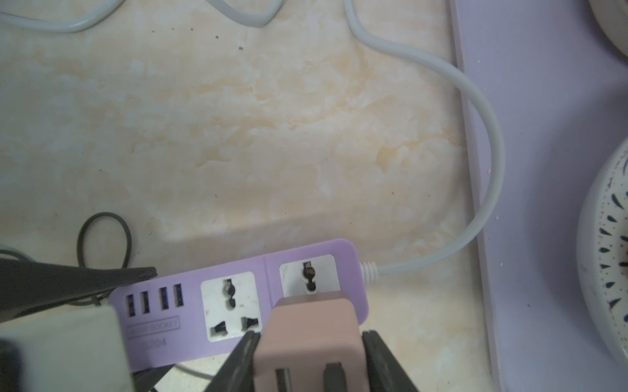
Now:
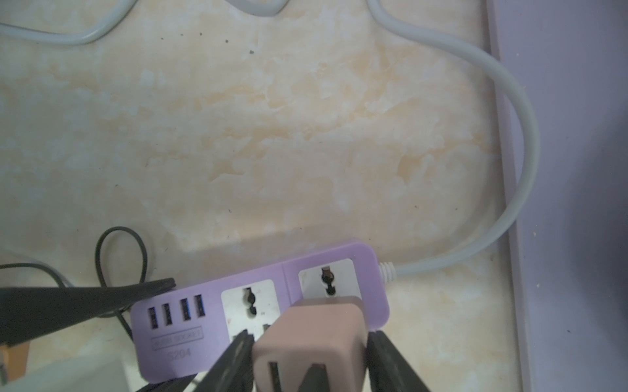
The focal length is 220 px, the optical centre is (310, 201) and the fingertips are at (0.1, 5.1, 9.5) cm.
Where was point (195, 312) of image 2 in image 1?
[173, 301]
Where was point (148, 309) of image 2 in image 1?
[127, 296]
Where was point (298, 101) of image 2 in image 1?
[284, 94]
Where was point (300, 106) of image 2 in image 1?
[286, 99]
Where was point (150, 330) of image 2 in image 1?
[127, 318]
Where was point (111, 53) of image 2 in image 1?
[100, 42]
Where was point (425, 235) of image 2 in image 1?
[401, 219]
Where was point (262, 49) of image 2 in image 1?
[250, 46]
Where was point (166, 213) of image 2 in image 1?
[151, 198]
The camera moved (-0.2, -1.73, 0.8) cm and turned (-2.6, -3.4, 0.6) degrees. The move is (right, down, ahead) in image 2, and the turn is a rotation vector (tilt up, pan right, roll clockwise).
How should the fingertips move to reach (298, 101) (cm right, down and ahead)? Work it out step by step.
In image 1: (284, 94)
Lens distortion: small, but non-square pixels can throw off triangulation
Depth ≈ 16.5 cm
Right of the camera ≈ -0.9 cm
Down from the camera ≈ -7.0 cm
From the fingertips = (right, down, depth) - fingertips = (-0.9, -7.0, 16.5) - (0.1, 5.1, 9.5) = (-1.0, -12.1, 7.0) cm
Between the fingers? no
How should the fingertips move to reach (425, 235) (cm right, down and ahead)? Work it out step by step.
In image 1: (401, 219)
Lens distortion: small
With the camera's turn undone = (401, 219) rotated by (2.6, 3.4, -0.6) degrees = (417, 208)
Parallax in y = 208 - 235 = -27 px
Pixels from centre = 208 - 201 = 7 px
Depth = (focal length · move down - pixels from centre · move ahead) / parallax = (220 · (-1.73) - 7 · 0.8) / (-27) = (-380.6 - 5.6) / (-27) = -386.2 / (-27) = 14.3 cm
Right of the camera = (x - centre x) · depth / focal length = (425 - 310) · 14.3 / 220 = 7.5 cm
Down from the camera = (y - centre y) · depth / focal length = (235 - 201) · 14.3 / 220 = 2.2 cm
From the fingertips = (right, down, depth) - fingertips = (7.5, 2.2, 14.3) - (0.1, 5.1, 9.5) = (7.4, -2.9, 4.8) cm
Between the fingers? no
